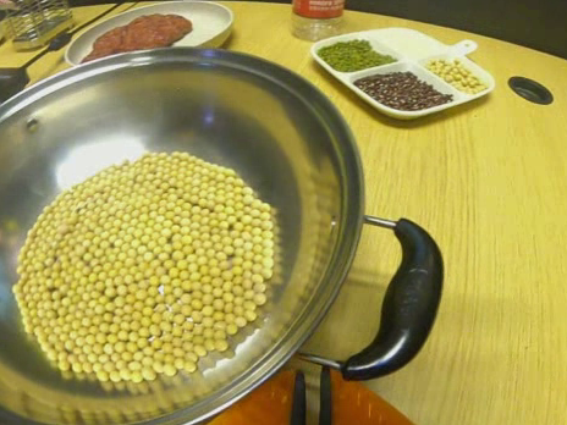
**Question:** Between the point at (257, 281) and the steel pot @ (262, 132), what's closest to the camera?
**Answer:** Closer: the point at (257, 281)

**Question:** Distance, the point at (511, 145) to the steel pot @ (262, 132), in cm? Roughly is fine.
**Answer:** 21 cm or so.

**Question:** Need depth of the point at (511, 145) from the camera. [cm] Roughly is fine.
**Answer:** Somewhere near 28 cm.

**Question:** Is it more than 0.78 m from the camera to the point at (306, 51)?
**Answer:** No

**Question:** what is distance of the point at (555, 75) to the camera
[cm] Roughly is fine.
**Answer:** I'd say 37 cm.

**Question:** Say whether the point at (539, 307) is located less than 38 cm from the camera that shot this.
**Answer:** Yes

